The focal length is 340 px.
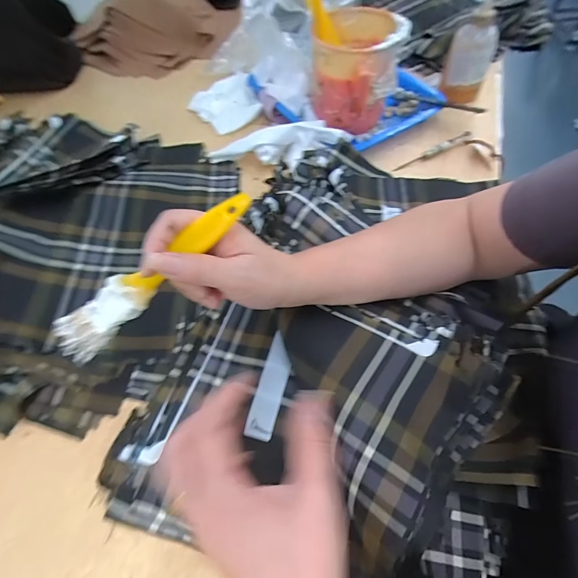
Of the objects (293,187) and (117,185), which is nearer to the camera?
(293,187)

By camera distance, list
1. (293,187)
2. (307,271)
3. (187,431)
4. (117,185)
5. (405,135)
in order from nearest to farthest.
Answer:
(187,431)
(307,271)
(293,187)
(117,185)
(405,135)

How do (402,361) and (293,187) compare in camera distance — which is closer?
(402,361)

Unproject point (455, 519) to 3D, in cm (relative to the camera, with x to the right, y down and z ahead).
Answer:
(12.3, 17.0, 25.3)

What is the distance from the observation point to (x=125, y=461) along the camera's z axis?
287 millimetres

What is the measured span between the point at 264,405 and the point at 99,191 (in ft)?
1.13

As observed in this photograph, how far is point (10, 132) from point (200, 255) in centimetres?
45.0

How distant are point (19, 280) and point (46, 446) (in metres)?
0.17

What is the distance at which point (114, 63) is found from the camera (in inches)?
25.90

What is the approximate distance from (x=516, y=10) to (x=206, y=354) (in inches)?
30.82

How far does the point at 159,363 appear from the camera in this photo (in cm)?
35.1

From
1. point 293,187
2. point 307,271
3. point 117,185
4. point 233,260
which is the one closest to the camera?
point 233,260

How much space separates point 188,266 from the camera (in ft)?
0.74

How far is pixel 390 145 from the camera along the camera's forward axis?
0.50 m

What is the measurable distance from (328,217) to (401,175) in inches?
7.48

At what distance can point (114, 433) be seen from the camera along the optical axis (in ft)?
1.05

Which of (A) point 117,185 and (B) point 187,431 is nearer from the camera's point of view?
(B) point 187,431

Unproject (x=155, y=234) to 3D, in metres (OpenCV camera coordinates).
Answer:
(-0.089, -0.036, 0.228)

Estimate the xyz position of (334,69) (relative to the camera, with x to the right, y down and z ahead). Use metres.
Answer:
(0.059, -0.289, 0.450)

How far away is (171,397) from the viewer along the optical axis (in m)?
0.32

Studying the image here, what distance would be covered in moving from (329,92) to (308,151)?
0.08 m

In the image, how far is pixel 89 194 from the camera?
437 mm

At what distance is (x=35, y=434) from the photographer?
12.59 inches
